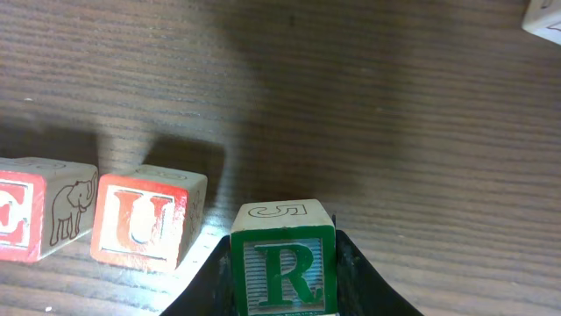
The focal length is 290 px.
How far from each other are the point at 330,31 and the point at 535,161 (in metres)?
0.110

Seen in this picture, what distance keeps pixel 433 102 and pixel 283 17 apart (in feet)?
0.247

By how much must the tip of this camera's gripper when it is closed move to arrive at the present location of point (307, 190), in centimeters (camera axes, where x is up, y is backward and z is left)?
(2.0, -3.2, -1.3)

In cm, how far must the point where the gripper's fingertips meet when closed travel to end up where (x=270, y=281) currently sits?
1.4

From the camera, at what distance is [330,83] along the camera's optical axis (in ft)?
0.404

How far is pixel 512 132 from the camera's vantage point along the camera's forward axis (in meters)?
0.127

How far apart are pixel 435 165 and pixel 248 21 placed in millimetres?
103

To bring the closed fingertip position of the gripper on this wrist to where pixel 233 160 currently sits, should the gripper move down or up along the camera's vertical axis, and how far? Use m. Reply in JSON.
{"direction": "up", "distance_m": 0.033}

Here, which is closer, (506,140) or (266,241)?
(266,241)

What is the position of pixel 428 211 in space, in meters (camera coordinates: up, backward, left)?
(-0.025, -0.129, -0.069)

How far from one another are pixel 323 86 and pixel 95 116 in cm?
9.9

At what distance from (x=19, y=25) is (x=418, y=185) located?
184 mm

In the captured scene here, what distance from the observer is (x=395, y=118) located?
0.410 feet

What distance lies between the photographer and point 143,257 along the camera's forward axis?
0.096 meters

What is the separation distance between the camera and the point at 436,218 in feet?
0.424

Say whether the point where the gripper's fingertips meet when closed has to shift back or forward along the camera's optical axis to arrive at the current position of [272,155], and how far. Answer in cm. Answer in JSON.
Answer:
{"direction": "forward", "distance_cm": 3.0}

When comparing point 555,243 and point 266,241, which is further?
point 555,243

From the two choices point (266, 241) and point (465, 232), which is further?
point (465, 232)

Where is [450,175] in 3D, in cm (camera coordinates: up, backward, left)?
(-0.8, -12.8, -7.8)

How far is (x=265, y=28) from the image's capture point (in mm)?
121

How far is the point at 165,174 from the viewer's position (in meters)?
0.110

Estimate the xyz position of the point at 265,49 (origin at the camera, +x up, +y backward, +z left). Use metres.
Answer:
(0.046, -0.121, 0.005)

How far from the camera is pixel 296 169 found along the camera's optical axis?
4.95 inches

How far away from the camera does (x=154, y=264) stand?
0.097 meters

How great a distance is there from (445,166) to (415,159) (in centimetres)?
1.4
